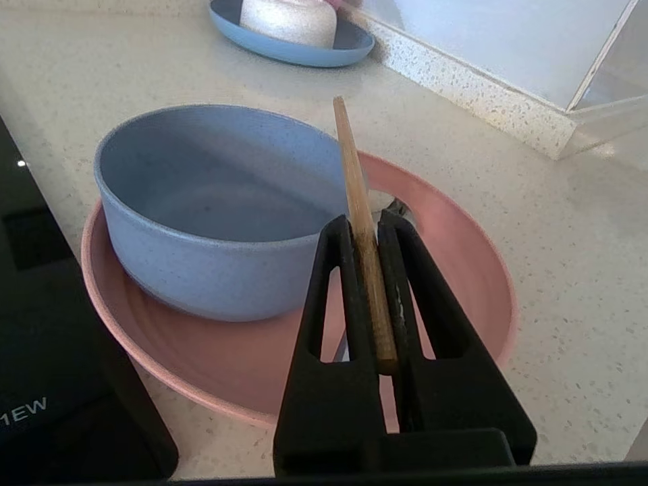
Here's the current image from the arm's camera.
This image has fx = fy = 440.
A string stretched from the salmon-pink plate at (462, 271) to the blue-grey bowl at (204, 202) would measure 0.14 m.
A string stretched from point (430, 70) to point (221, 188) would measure 0.35 m.
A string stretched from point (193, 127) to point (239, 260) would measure 0.10 m.
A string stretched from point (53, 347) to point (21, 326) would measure 0.02 m.
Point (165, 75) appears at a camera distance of 0.39 m.
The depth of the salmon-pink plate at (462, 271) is 0.23 m.
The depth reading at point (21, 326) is 0.17 m.
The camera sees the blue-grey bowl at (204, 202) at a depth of 0.24 m.
